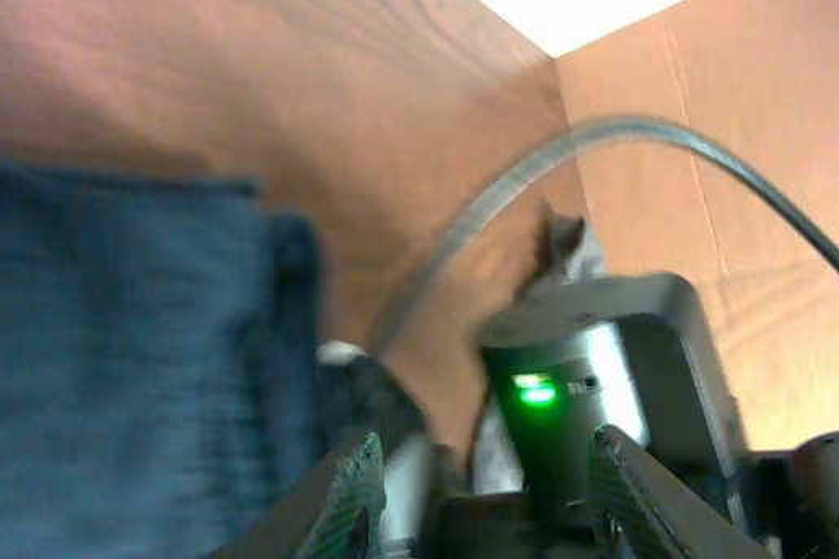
- The navy cloth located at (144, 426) sideways from the fingers: how far? Report lengths in centimeters. Return JSON. Use signs: + is right.
- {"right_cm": -14.9}
- If the end effector travels 5 cm straight along where it's pointed, does it stop short of the navy cloth? Return JSON.
- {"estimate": true}
